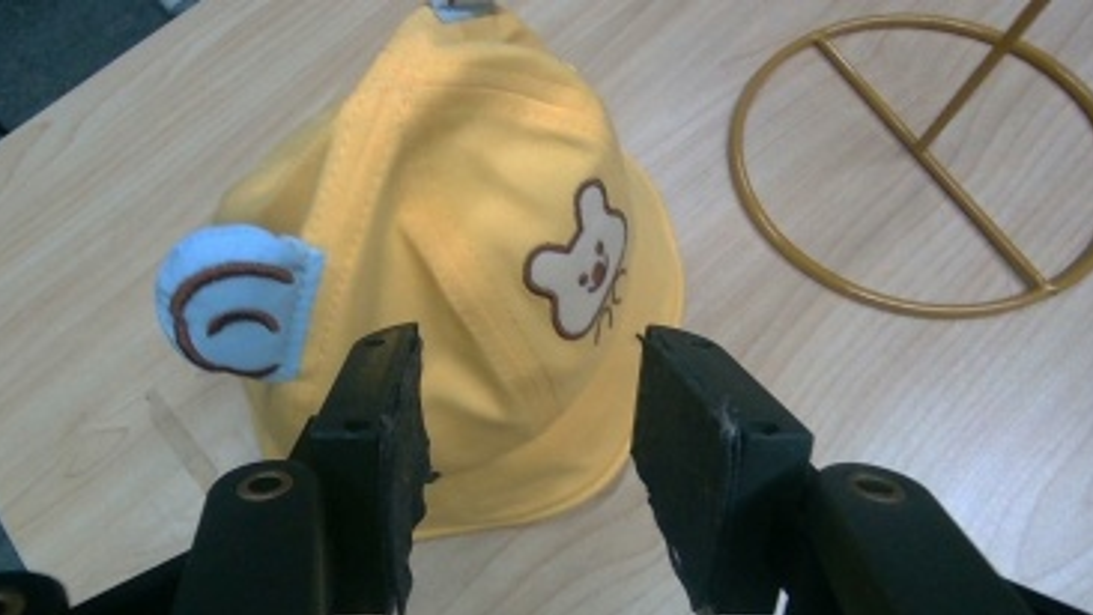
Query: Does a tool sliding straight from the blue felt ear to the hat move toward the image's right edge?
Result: yes
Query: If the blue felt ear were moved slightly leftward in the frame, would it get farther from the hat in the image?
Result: yes
